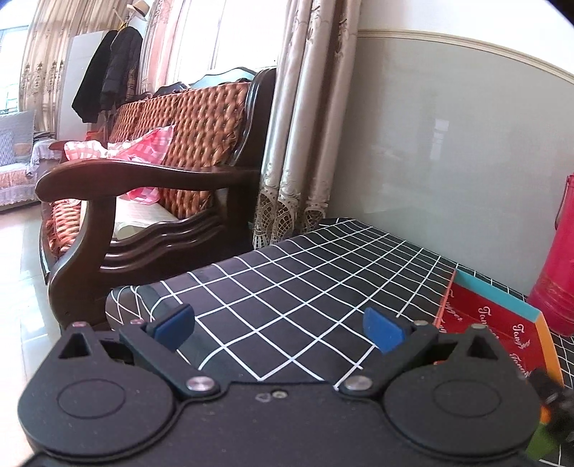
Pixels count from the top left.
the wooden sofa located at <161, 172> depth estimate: 50.6cm.
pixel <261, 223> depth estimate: 69.6cm.
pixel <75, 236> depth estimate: 51.2cm.
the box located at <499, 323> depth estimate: 27.4cm.
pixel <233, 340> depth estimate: 22.7cm.
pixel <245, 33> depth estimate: 93.2cm.
